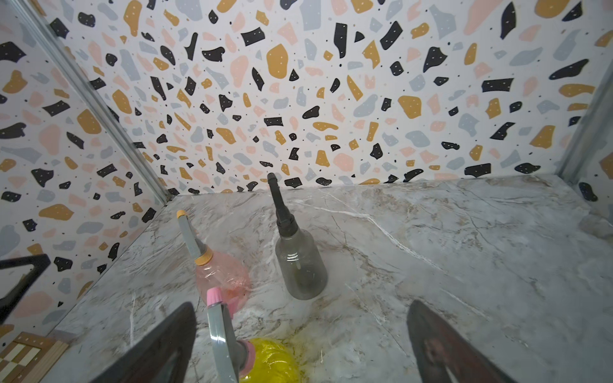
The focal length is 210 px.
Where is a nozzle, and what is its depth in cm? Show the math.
Pixel: (286, 222)
Endpoints: (269, 173), (290, 235)
Size in pixels = sqrt((290 - 269)**2 + (235 - 173)**2) = 65 px
Physical size ~ 9.8 cm
Depth = focal length * physical size / size in pixels = 210 * 9.8 / 65 = 31.7 cm
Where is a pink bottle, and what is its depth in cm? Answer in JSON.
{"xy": [222, 272], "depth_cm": 37.9}
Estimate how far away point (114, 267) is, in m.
0.589
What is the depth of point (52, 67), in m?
0.566
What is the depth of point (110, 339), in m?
0.431
